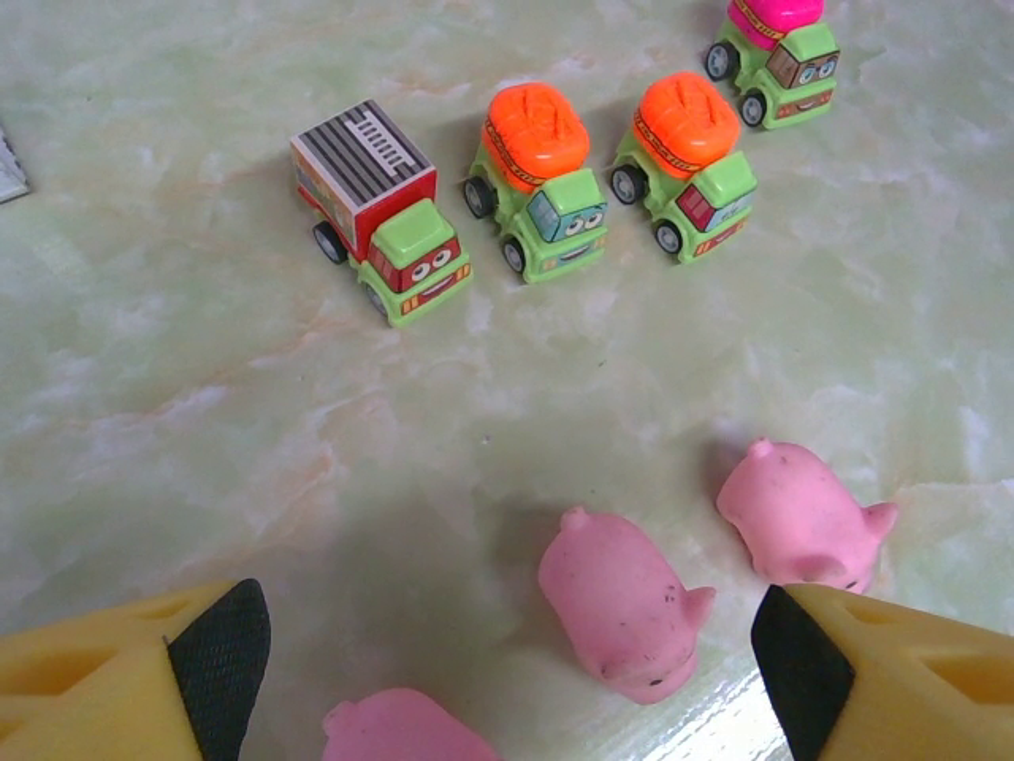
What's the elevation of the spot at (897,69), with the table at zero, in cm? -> 0.0 centimeters
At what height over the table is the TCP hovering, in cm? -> 7.3 centimeters
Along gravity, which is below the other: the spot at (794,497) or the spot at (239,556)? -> The spot at (239,556)
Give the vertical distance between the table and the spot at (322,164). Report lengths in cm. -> 3.6 centimeters
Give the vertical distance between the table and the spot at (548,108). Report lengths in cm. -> 3.5 centimeters
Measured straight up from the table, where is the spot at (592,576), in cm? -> 2.3 centimeters
